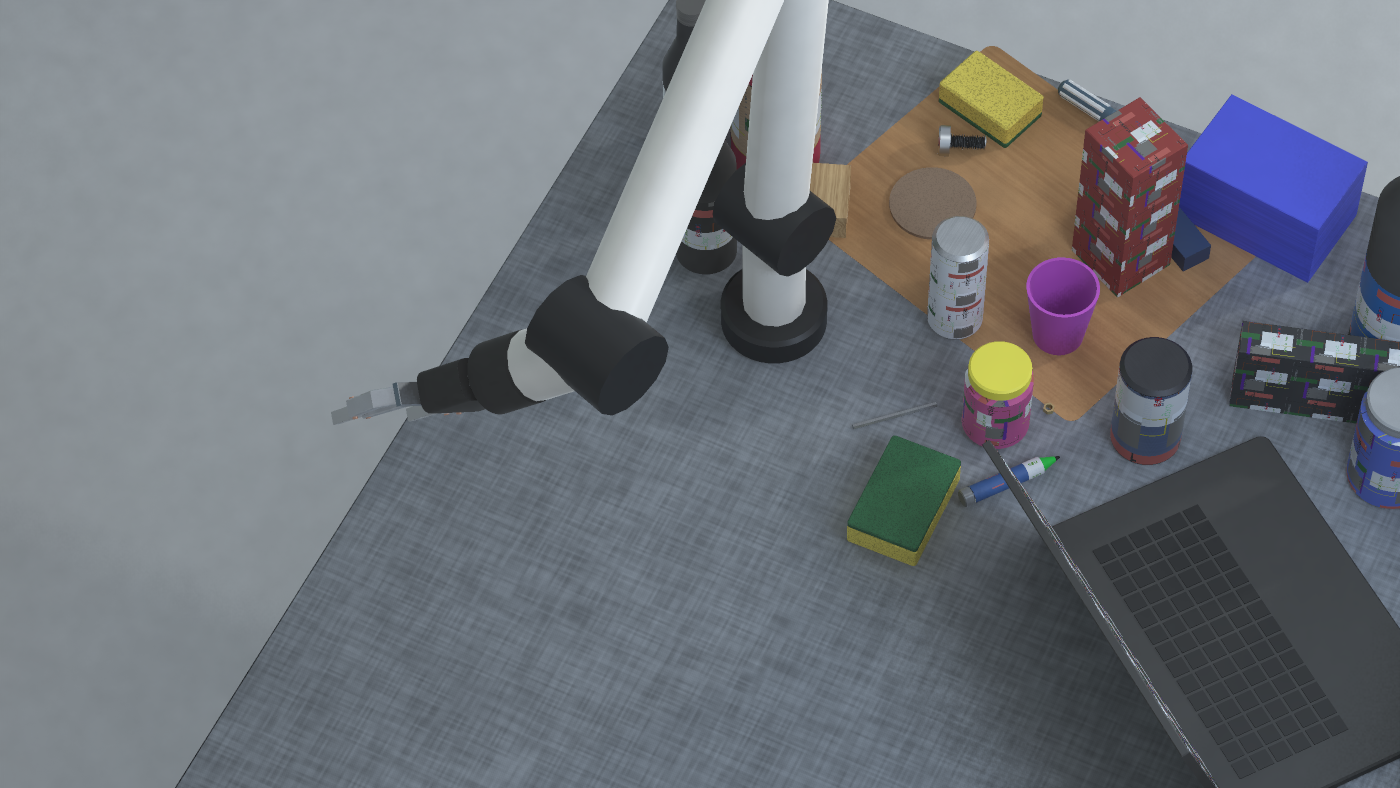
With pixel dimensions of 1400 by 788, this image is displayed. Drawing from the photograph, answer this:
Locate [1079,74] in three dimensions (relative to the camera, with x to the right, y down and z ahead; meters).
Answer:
(0.456, -0.384, 4.597)

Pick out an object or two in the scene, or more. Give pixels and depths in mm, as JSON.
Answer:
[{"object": "coaster", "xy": [930, 200], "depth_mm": 3725}, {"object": "box", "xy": [1271, 187], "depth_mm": 3625}]

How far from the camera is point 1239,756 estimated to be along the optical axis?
3.37 m

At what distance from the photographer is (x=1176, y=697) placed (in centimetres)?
340.5

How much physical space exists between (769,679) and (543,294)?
476 mm

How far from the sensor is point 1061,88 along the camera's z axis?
3.79 meters

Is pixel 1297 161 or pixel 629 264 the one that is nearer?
pixel 629 264

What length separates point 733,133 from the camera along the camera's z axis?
371.2 centimetres

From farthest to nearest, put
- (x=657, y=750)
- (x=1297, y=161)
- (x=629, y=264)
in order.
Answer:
(x=1297, y=161) → (x=657, y=750) → (x=629, y=264)

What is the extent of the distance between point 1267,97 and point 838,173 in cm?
103.1

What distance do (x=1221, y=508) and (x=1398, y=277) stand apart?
0.27m

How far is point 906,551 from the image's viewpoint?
3.48 meters

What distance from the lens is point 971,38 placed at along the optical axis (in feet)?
15.19

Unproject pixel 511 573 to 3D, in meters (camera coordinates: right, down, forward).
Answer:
(-0.173, 0.164, 3.501)

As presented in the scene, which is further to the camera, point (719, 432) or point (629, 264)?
point (719, 432)

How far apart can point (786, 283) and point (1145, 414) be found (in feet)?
1.16

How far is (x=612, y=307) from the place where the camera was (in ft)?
9.84

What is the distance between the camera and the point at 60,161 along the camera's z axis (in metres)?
4.54
